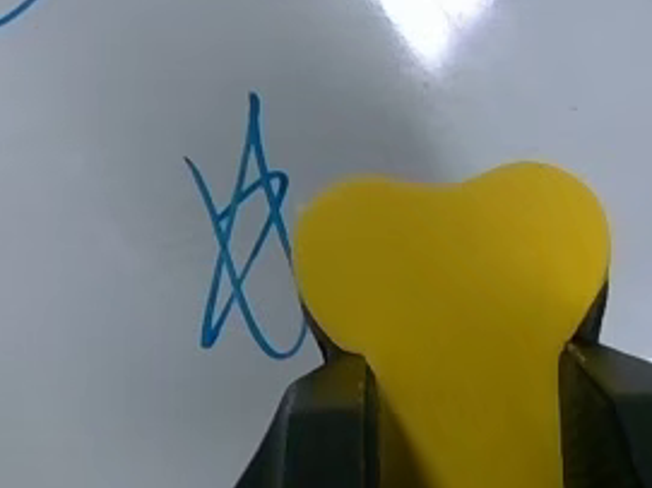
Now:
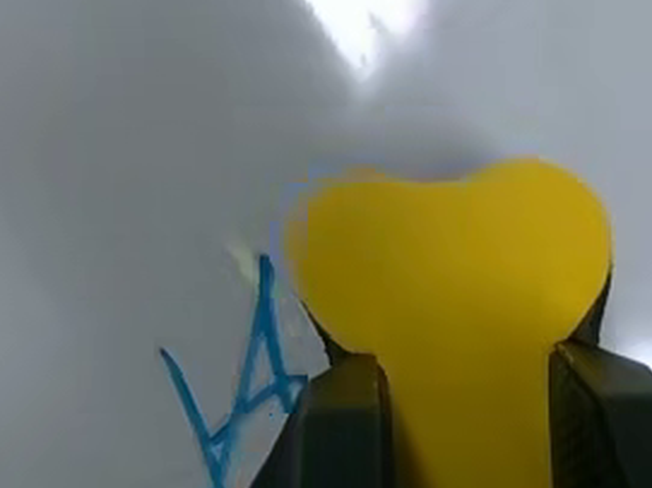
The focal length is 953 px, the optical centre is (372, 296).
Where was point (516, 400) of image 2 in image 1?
moved
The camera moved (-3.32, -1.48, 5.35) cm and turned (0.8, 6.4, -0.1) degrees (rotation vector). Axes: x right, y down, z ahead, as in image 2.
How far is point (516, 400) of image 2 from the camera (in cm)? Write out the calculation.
In image 1: it moved, so can't triangulate
Depth by eye ≈ 9.4 cm
